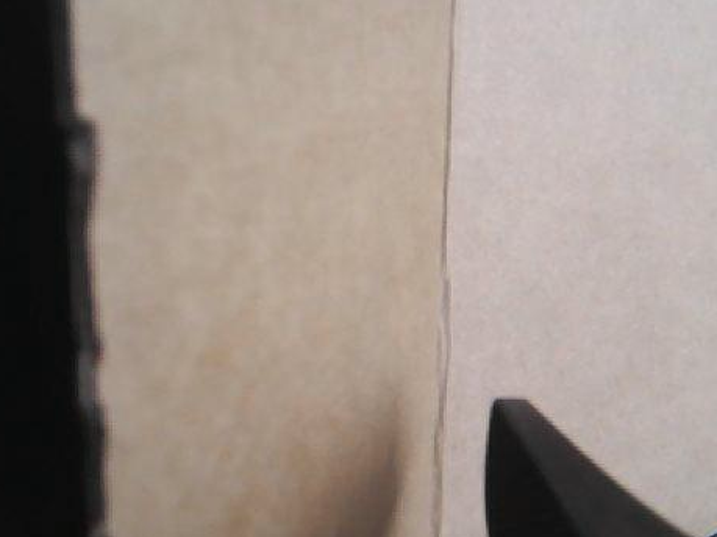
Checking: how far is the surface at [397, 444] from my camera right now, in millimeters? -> 147 mm
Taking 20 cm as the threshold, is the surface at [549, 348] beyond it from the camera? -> no
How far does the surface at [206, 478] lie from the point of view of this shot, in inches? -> 4.3 in
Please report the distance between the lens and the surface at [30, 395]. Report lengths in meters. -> 0.098 m
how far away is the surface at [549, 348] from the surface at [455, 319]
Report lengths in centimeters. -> 3.0 cm
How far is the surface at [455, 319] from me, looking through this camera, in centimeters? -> 15.2 cm
